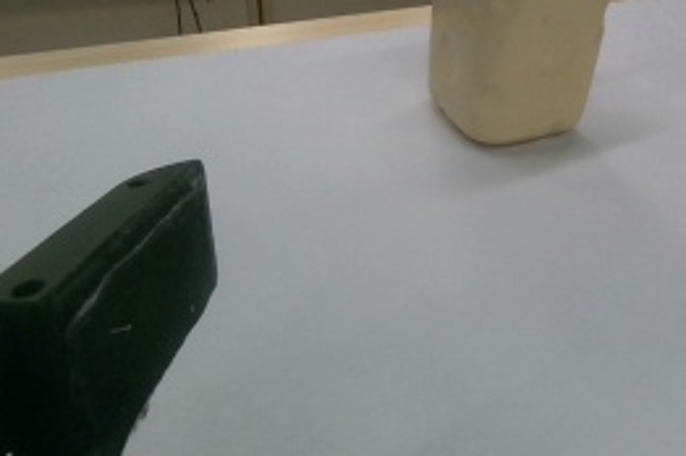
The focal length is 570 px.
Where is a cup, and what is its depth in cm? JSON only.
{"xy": [517, 11], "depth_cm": 28.4}
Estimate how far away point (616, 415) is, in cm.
19.4
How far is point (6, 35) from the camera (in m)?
1.247
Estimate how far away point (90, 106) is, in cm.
35.0
